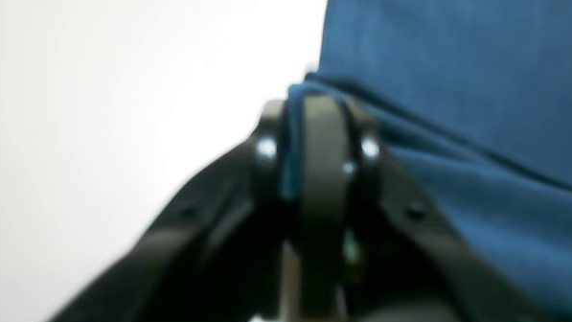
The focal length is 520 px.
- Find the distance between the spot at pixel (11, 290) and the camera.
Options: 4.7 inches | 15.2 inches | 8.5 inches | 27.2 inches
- 8.5 inches
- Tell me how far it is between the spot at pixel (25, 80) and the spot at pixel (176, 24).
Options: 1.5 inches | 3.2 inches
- 3.2 inches
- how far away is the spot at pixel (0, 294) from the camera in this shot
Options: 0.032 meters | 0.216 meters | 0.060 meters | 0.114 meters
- 0.216 meters
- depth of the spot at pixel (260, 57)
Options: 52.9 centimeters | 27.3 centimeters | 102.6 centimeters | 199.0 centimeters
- 27.3 centimeters
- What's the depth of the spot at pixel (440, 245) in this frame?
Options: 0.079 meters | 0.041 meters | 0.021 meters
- 0.079 meters
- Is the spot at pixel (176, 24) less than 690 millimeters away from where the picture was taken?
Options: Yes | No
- Yes
